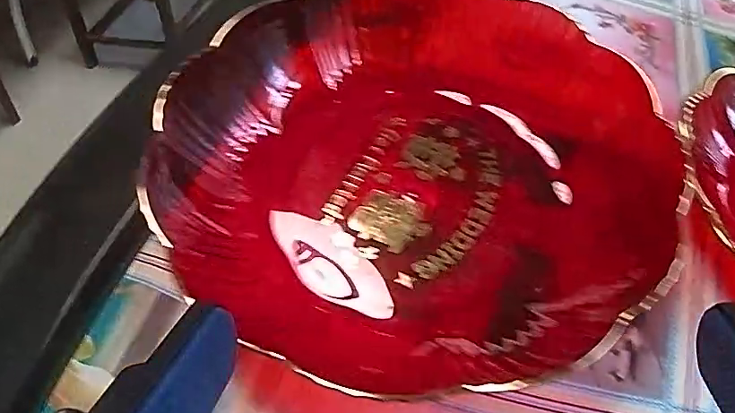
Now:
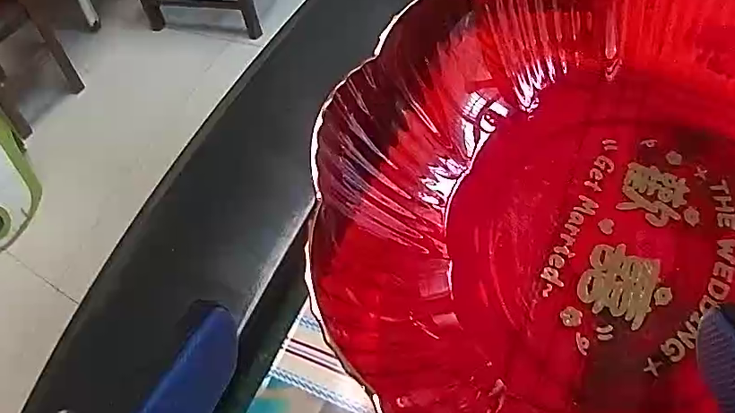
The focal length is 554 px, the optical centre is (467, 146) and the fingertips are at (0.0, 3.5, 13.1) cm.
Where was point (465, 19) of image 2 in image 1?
[285, 25]
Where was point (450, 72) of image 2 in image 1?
[269, 64]
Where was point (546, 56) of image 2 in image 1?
[351, 55]
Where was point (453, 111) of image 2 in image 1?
[265, 93]
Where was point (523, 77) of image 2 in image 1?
[330, 69]
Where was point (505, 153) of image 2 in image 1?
[310, 125]
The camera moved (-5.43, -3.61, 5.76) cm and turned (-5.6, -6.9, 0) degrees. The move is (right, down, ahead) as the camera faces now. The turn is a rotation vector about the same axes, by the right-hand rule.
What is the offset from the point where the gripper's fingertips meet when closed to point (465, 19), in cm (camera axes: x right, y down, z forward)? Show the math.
Same point in image 1: (285, 25)
Lens distortion: too large to triangulate
Estimated depth ≈ 18.5 cm
Right of the camera = (x - centre x) × depth / focal length = (465 - 467) × 18.5 / 554 = -0.1 cm
Down from the camera = (y - centre y) × depth / focal length = (19 - 146) × 18.5 / 554 = -4.2 cm
From the fingertips = (right, down, depth) - fingertips = (-0.1, -4.2, 18.5) - (0.0, 3.5, 13.1) = (-0.1, -7.7, 5.4) cm
Between the fingers? no
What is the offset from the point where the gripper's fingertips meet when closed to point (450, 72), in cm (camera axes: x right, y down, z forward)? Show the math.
Same point in image 1: (269, 64)
Lens distortion: too large to triangulate
Estimated depth ≈ 18.3 cm
Right of the camera = (x - centre x) × depth / focal length = (450 - 467) × 18.3 / 554 = -0.6 cm
Down from the camera = (y - centre y) × depth / focal length = (72 - 146) × 18.3 / 554 = -2.4 cm
From the fingertips = (right, down, depth) - fingertips = (-0.6, -2.4, 18.3) - (0.0, 3.5, 13.1) = (-0.6, -5.9, 5.2) cm
Between the fingers? no
